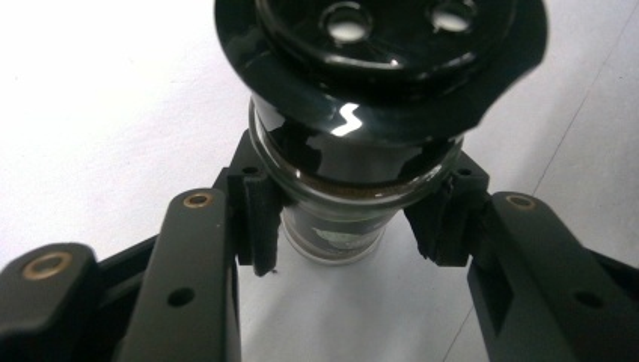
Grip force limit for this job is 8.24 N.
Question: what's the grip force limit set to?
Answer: The grip force limit is 8.24 N.

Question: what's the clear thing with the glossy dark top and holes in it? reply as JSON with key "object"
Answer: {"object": "glass shaker jar"}

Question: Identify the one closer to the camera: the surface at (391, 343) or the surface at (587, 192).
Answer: the surface at (391, 343)

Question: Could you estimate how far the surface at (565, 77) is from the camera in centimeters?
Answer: 16.4 cm

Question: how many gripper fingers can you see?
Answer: There are two gripper fingers in view.

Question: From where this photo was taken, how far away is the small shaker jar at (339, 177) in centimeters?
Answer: 4.8 cm

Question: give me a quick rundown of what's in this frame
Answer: A two-fingered black gripper is closed around a glass container with a shiny black top. The container is standing on a plain, pale surface, with a thin line running across it on the right.

